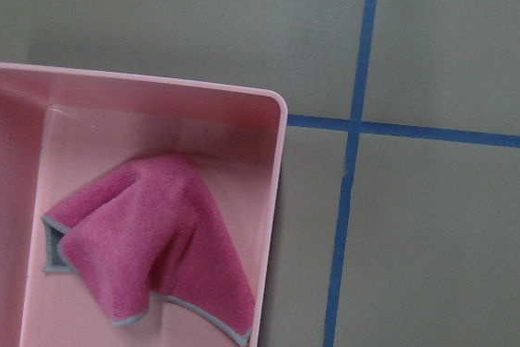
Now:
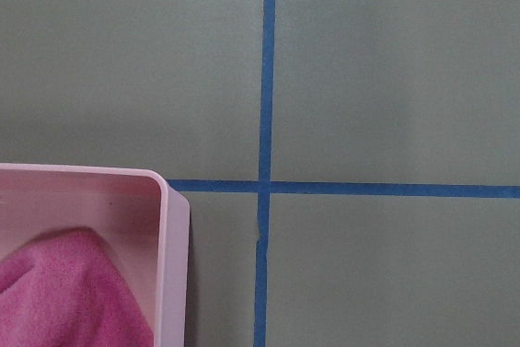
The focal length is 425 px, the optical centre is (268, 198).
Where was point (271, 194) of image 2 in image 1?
[361, 134]
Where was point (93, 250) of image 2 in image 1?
[190, 172]
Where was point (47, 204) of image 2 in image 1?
[147, 126]
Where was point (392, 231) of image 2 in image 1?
[476, 179]
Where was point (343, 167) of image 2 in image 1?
[435, 112]
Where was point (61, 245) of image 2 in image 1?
[162, 164]
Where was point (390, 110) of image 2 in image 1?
[488, 60]
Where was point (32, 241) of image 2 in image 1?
[131, 160]
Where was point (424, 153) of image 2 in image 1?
[517, 105]
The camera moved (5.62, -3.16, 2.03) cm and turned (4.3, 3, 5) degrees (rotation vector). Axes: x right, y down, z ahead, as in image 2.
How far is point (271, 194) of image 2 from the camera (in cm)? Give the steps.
Same point in image 1: (361, 134)
Lens distortion: small
With the camera's turn undone = (361, 134) rotated by (-4.3, -3, -5) degrees = (333, 160)
Shift in x = 333 - 271 = 62 px
Pixels from centre = 333 - 268 = 65 px
Depth = (focal length * move right - pixels from centre * move ahead) / shift = (425 * 5.62 - 65 * 2.03) / 62 = (2388.5 - 131.95) / 62 = 2256.55 / 62 = 36.4 cm
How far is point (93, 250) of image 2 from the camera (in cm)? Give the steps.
Same point in image 1: (190, 172)
Lens distortion: small
With the camera's turn undone = (190, 172) rotated by (-4.3, -3, -5) degrees = (166, 212)
Shift in x = 166 - 93 = 73 px
Pixels from centre = 166 - 268 = -102 px
Depth = (focal length * move right - pixels from centre * move ahead) / shift = (425 * 5.62 - (-102) * 2.03) / 73 = (2388.5 - (-207.06)) / 73 = 2595.56 / 73 = 35.6 cm
